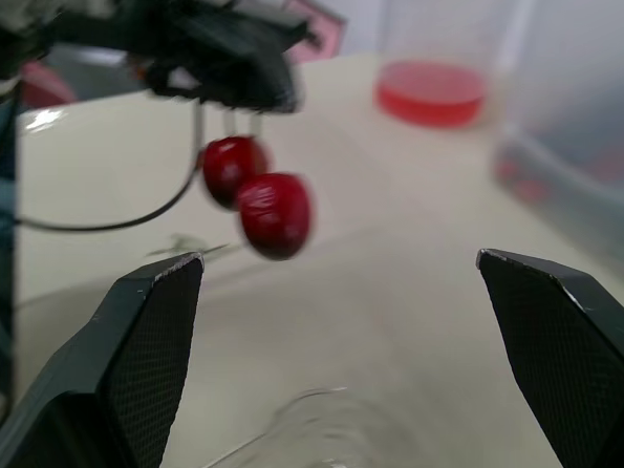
The distance from the camera to point (552, 405) is seven centimetres.
The distance from the camera to point (585, 389) is seven centimetres.
The distance from the camera to point (540, 339) is eight centimetres.
The distance from the camera to point (28, 4) is seventeen centimetres.
The distance from the camera to point (14, 285) is thirty-eight centimetres.
The distance from the camera to point (415, 441) is twenty-eight centimetres.
